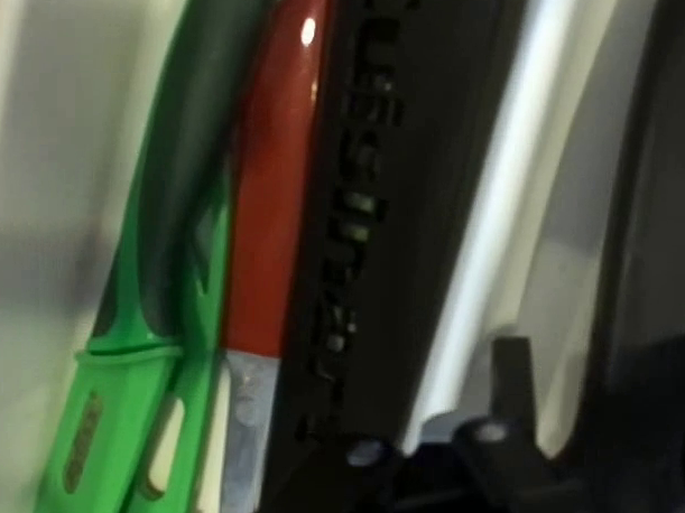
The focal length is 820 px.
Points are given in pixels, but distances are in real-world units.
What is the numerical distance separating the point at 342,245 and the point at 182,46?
53mm

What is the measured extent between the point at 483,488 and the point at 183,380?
0.362ft

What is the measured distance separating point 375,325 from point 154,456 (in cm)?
6.6

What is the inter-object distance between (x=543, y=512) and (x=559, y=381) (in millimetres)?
106

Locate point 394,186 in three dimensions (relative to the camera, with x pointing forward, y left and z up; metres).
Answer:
(0.176, -0.011, 0.015)

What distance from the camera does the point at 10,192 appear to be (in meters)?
0.17

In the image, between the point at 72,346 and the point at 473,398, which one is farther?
the point at 72,346

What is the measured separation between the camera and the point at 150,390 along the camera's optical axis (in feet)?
0.63

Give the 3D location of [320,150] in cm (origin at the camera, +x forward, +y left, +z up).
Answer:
(19.1, 0.4, 2.4)

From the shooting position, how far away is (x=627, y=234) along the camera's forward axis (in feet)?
0.56

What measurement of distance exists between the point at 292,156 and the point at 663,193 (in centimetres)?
8.4

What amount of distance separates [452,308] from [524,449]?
0.170 feet

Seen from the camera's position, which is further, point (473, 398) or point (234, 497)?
point (234, 497)

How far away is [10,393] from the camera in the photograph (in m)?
0.19

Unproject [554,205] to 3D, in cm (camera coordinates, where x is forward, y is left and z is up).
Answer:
(19.2, -5.0, 1.2)

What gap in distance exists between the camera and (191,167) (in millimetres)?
189

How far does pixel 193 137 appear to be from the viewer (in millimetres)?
187

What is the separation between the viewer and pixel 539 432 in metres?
0.20

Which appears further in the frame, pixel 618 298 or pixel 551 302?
pixel 551 302

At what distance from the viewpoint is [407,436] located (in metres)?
0.18

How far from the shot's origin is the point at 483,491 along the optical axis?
10.5 centimetres
